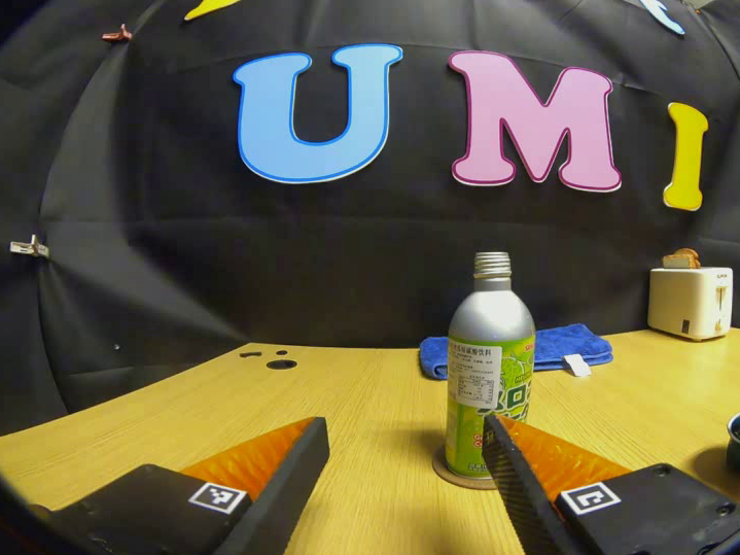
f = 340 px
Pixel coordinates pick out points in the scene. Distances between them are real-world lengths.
straight-line distance the spot at pixel (257,236) to the spot at pixel (652,310): 0.895 m.
depth order the spot at pixel (267,157) vs the spot at pixel (214,429) - farther: The spot at pixel (267,157).
range to the spot at pixel (375,442): 0.293 m.
the spot at pixel (257,236) distance from viewpoint: 0.596 m.
